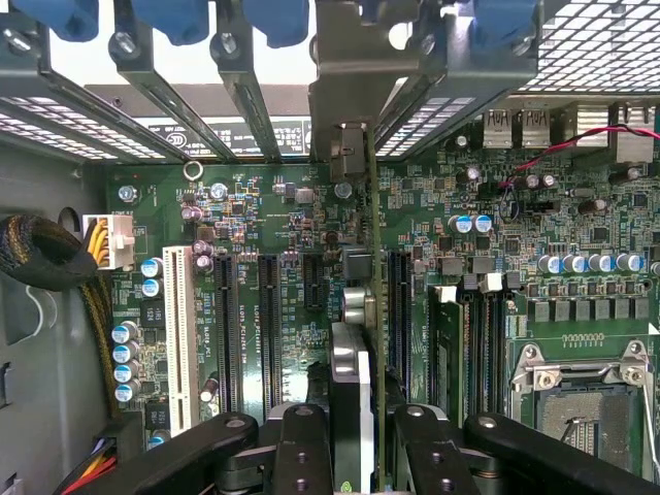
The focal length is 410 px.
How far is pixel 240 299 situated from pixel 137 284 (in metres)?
0.05

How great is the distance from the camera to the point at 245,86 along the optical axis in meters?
0.09

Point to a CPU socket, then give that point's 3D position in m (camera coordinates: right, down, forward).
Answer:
[582,397], at (0.128, 0.074, 0.203)

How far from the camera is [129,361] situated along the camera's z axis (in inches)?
7.32

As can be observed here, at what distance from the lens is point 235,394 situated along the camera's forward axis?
193 millimetres

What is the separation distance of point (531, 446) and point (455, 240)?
12.0 cm

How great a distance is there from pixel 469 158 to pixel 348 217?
65mm

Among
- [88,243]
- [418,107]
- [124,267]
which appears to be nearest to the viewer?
[418,107]

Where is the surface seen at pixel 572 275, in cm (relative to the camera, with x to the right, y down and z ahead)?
(12.2, 1.2, 20.2)

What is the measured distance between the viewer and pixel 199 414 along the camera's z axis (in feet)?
0.62

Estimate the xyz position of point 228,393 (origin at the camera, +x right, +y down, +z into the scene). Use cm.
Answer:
(-4.8, 6.7, 19.2)

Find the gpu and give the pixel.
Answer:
(356, 340)

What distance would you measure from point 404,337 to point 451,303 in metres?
0.03

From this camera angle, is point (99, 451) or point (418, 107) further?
point (99, 451)

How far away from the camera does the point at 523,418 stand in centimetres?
20.2

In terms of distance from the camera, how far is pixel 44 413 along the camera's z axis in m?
0.15

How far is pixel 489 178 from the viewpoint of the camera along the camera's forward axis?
196 millimetres

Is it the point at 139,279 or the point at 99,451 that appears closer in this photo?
the point at 99,451

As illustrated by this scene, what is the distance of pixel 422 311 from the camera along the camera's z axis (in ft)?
0.65

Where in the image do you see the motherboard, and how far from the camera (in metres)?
[279, 226], 0.192 metres
